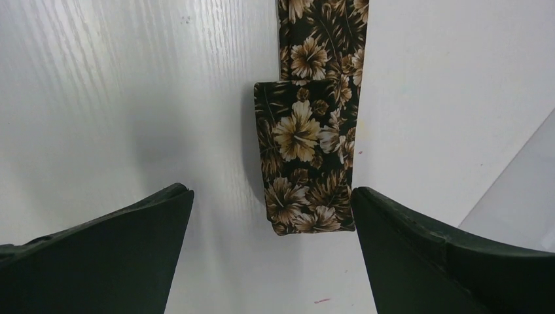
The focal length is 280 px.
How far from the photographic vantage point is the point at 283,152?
0.149m

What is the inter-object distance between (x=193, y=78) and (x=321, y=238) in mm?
153

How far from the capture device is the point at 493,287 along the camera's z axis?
55mm

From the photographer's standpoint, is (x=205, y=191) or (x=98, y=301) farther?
(x=205, y=191)

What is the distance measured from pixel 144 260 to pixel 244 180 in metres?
0.098

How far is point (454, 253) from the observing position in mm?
66

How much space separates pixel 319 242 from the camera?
0.746 ft

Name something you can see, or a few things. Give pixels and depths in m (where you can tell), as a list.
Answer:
- white table [131, 97]: 0.154 m
- brown floral tie [307, 157]

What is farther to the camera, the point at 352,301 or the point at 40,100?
the point at 352,301

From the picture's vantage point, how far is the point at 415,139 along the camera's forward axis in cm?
22.5

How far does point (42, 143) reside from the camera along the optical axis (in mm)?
147

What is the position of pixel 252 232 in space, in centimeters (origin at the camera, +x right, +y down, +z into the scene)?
(-1.7, 5.6, 20.5)

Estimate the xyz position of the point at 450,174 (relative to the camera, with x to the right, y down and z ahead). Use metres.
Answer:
(0.157, 0.017, 0.250)

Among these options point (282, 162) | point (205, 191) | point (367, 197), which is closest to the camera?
point (367, 197)

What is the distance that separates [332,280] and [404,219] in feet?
0.576

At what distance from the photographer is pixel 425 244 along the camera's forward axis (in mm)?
79

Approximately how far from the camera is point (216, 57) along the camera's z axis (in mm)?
161

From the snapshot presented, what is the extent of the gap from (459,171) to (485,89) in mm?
73
